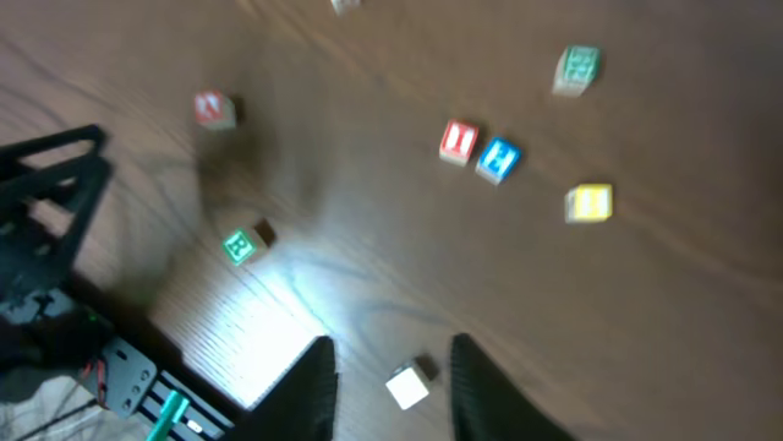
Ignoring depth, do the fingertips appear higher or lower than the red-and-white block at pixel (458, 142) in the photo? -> Lower
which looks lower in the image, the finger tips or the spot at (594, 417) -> The spot at (594, 417)
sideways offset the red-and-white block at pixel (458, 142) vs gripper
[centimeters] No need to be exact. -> Right 7 centimetres
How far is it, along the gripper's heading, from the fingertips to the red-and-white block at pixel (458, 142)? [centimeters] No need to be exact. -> Approximately 32 centimetres
